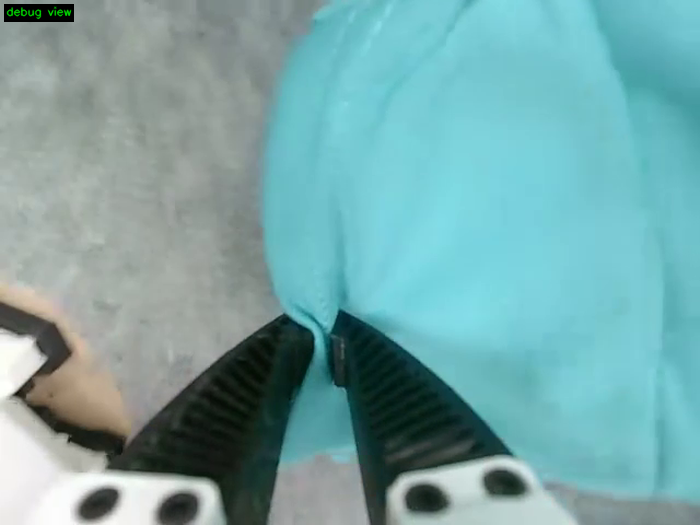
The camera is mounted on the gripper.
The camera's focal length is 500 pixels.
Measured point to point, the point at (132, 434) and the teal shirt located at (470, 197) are 14.3 centimeters apart.
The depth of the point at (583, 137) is 9.4 centimeters.
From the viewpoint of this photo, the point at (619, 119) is 9.2 centimeters away.
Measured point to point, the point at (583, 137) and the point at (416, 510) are 7.2 centimeters apart.
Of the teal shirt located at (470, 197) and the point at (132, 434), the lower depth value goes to the teal shirt located at (470, 197).
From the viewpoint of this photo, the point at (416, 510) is 7.5 centimeters away.
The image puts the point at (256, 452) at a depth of 8.9 centimeters.
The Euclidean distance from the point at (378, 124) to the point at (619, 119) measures 4.4 centimeters.
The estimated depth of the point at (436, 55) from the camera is 9.0 centimeters.
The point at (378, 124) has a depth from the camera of 9.8 centimeters.
